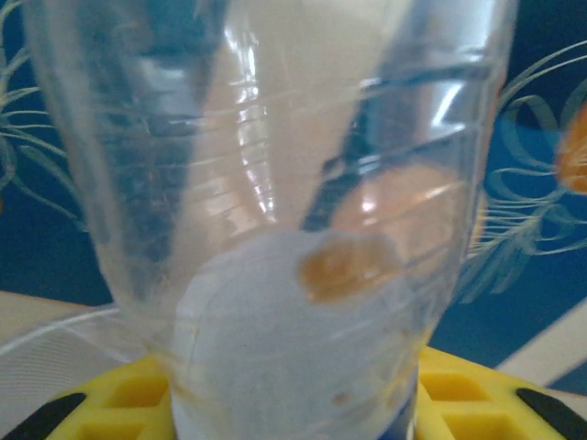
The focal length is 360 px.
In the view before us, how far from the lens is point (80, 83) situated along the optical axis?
10.70 inches

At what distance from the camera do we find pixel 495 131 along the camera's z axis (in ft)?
1.055

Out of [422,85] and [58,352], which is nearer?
[58,352]

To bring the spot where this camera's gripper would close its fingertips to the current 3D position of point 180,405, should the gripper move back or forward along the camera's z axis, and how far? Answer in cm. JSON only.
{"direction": "back", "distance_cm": 3.4}

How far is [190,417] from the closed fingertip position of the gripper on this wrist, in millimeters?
41

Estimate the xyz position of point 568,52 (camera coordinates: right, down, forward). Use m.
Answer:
(0.217, -0.132, 0.283)

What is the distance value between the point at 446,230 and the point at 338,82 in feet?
0.673

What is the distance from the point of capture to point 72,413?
0.063 meters

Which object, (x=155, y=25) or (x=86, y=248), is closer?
(x=155, y=25)

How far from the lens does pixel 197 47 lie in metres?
0.259

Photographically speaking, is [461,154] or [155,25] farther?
[461,154]

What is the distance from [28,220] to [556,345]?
0.715m

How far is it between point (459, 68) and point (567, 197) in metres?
0.190

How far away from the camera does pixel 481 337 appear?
523 millimetres

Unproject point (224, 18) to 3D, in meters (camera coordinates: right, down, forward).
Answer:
(-0.049, -0.140, 0.250)

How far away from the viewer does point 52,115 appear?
0.953 ft

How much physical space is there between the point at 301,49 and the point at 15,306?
0.440 m

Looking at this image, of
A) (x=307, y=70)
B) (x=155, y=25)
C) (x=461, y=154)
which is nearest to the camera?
(x=155, y=25)

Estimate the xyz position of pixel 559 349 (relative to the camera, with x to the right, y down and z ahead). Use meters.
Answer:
(0.411, 0.202, 0.553)

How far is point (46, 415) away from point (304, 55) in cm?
26.6

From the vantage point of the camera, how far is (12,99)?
281 mm

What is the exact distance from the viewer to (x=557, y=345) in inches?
21.43

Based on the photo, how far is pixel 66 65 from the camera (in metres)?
0.265

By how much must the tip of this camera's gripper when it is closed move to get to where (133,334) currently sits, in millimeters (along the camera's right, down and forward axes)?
(-133, 59, 199)

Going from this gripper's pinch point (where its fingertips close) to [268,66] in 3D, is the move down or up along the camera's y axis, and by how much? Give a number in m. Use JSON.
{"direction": "up", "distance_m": 0.150}

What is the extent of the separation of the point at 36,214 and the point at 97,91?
157 millimetres

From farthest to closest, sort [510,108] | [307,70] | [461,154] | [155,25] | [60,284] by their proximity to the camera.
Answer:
[60,284], [461,154], [510,108], [307,70], [155,25]
